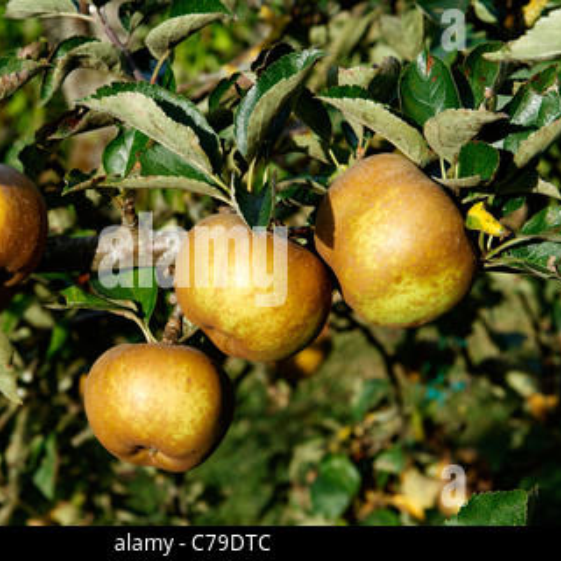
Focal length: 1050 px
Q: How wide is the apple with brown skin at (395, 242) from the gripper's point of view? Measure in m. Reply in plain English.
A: The apple with brown skin at (395, 242) measures 0.075 meters across.
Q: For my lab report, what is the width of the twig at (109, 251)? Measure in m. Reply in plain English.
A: The physical width of the twig at (109, 251) comes out to 0.015 meters.
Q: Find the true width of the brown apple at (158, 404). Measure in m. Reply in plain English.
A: To fit around the brown apple at (158, 404), the fingers should spread 0.069 meters.
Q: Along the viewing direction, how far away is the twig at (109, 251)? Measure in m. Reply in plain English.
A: In this image, the depth of the twig at (109, 251) is roughly 0.533 meters.
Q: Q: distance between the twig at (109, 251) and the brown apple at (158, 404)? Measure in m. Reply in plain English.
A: The direct distance between the twig at (109, 251) and the brown apple at (158, 404) works out to 0.096 meters.
